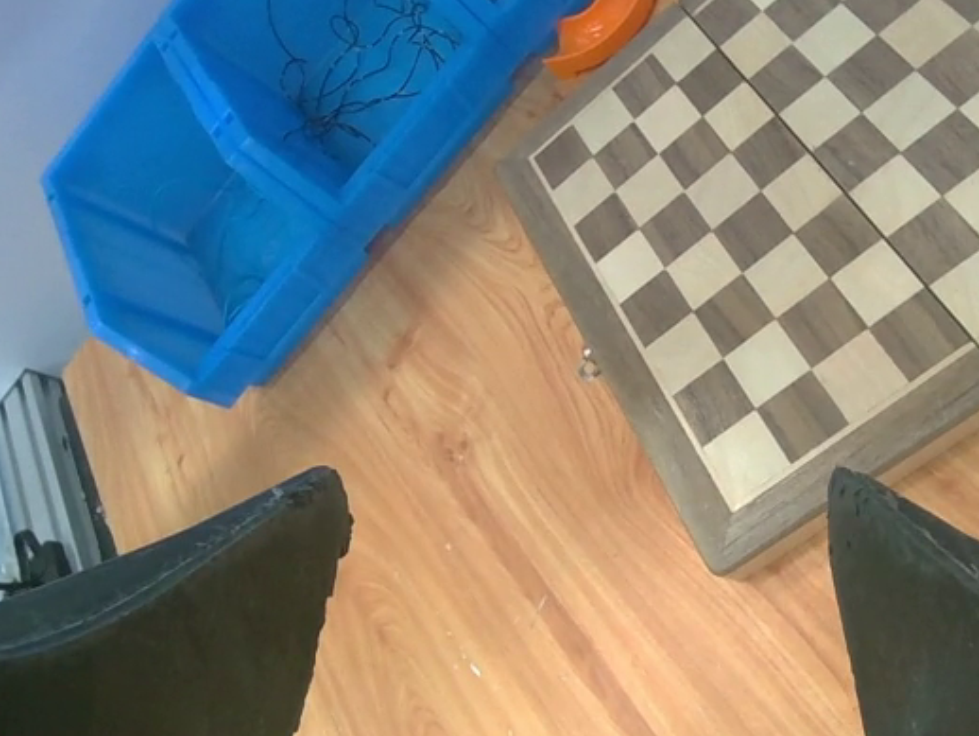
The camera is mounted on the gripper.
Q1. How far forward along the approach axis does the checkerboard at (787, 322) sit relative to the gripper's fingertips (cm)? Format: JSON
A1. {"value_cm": 17.7}

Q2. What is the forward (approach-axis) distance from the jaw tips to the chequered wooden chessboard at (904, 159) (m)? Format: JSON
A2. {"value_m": 0.229}

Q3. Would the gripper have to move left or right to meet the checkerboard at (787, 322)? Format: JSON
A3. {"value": "right"}

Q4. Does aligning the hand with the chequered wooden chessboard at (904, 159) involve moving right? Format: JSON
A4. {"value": true}

